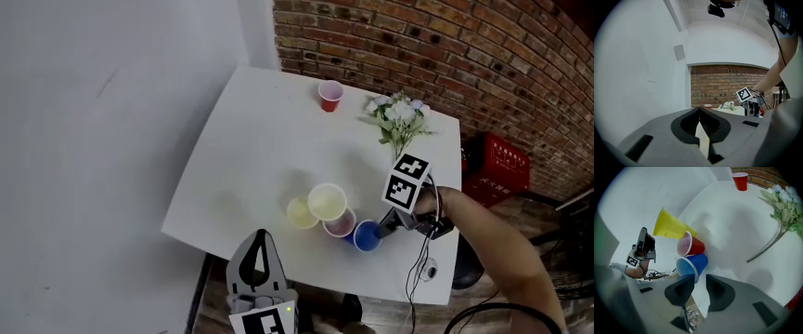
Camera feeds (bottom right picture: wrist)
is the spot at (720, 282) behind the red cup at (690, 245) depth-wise No.
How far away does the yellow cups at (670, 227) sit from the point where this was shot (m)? That's 0.093 m.
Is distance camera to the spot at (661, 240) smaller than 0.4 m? No.
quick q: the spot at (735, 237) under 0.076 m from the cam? No.
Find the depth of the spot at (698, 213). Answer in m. Roughly 0.234 m from the viewpoint.
